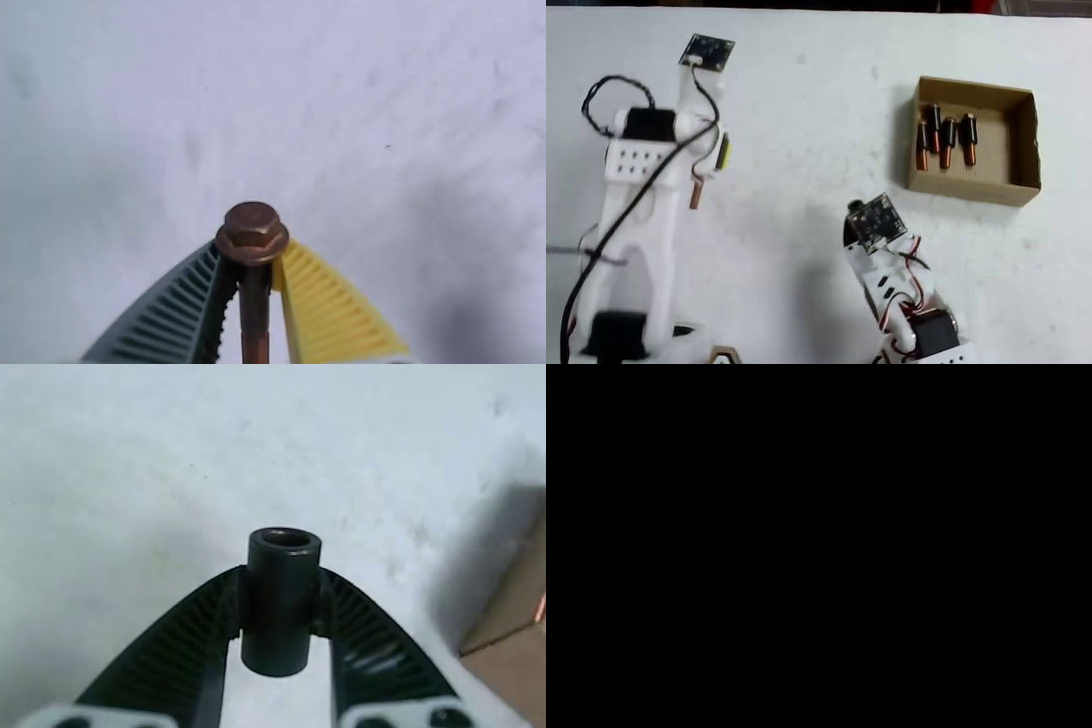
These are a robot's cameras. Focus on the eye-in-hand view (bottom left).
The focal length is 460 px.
### The black sleeve located at (281, 598) width (cm)? No need to be exact. Write numbers in words.
Two centimetres

### What is the depth value of the black sleeve located at (281, 598) (cm)? No need to be exact. Write numbers in words.
Twelve centimetres

### The black sleeve located at (281, 598), length end to end (cm)? No need to be exact. Write numbers in words.
Four centimetres

